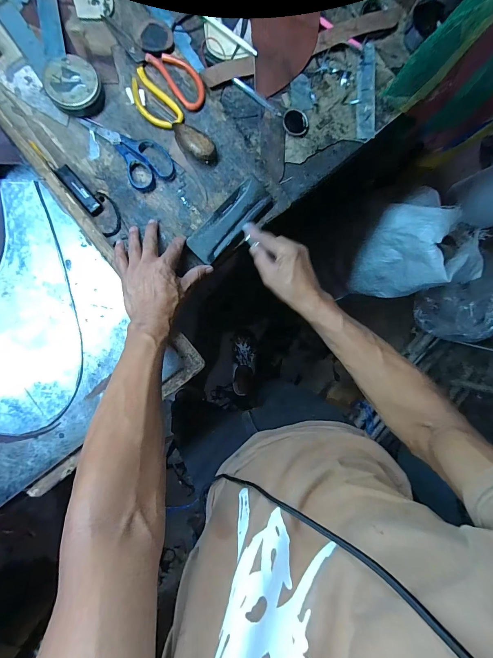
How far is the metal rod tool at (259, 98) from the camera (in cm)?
49.8
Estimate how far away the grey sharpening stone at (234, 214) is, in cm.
47.4
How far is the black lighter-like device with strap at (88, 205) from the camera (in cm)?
45.6
